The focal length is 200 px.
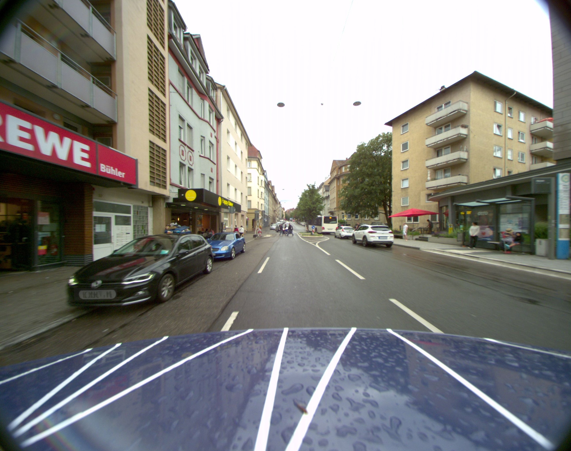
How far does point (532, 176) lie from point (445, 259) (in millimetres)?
8836

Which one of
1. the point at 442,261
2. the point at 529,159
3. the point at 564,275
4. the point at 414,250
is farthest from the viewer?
the point at 529,159

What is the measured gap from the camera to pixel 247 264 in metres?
8.78

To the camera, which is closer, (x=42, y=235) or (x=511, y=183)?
(x=42, y=235)

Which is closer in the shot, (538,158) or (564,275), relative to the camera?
(564,275)

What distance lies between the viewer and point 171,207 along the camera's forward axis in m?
12.6

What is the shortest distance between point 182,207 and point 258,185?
35760 mm

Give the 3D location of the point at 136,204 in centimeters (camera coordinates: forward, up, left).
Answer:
(1040, 118, 779)

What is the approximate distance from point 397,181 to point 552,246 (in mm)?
25214

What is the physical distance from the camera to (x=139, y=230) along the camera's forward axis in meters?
10.7

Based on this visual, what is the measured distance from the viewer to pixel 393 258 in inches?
509

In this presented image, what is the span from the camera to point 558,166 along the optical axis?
11.6m

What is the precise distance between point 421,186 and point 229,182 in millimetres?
25743

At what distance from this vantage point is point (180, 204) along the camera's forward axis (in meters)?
11.8

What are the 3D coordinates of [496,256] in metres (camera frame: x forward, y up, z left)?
(9.47, -1.38, -9.91)

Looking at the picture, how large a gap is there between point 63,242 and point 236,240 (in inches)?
269

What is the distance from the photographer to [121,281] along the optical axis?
12.3 ft

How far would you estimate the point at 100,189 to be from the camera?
8344 millimetres

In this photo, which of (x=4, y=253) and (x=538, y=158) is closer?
(x=4, y=253)

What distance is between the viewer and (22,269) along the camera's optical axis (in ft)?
22.5

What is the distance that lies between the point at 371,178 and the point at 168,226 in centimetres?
3252

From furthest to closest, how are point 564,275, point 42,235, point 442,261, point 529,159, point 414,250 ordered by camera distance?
point 529,159 > point 414,250 > point 442,261 > point 42,235 > point 564,275

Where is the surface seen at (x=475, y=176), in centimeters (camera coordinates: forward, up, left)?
(2276, 587, -2139)
